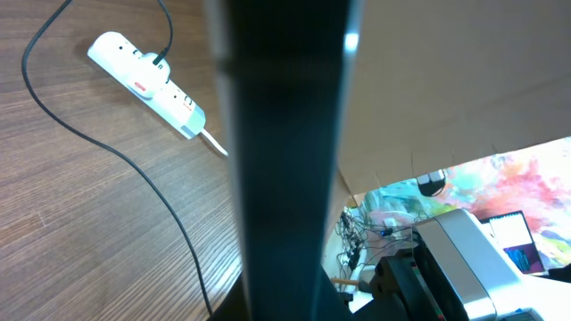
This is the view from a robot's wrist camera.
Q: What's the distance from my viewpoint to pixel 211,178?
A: About 54.9 centimetres
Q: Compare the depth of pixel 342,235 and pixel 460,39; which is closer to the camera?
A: Pixel 460,39
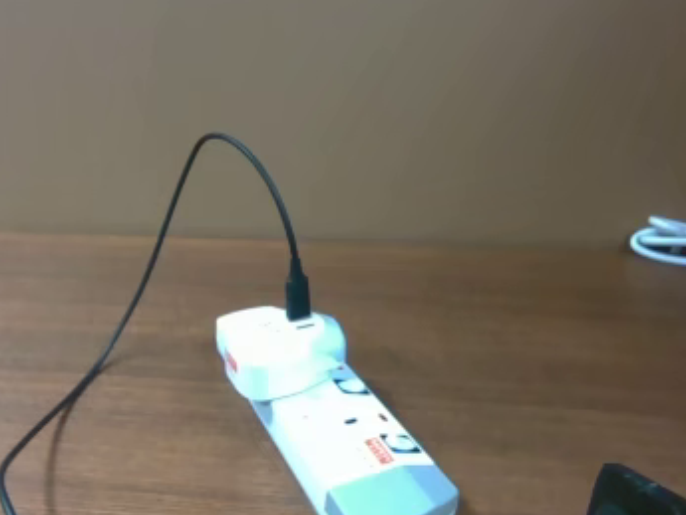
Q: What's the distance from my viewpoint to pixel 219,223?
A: About 64.7 centimetres
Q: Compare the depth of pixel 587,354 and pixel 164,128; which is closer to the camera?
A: Pixel 587,354
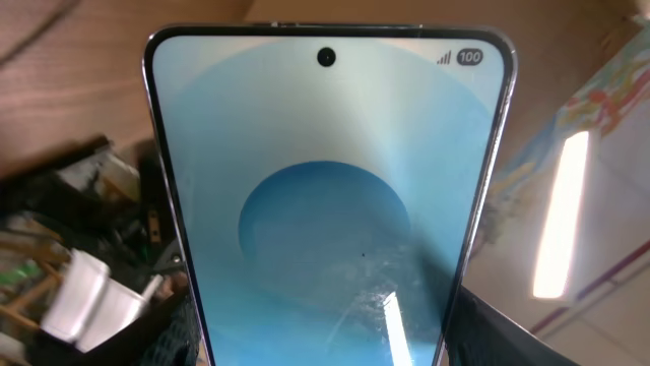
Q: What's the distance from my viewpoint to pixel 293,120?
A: About 6.6 centimetres
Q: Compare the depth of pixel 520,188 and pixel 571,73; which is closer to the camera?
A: Pixel 571,73
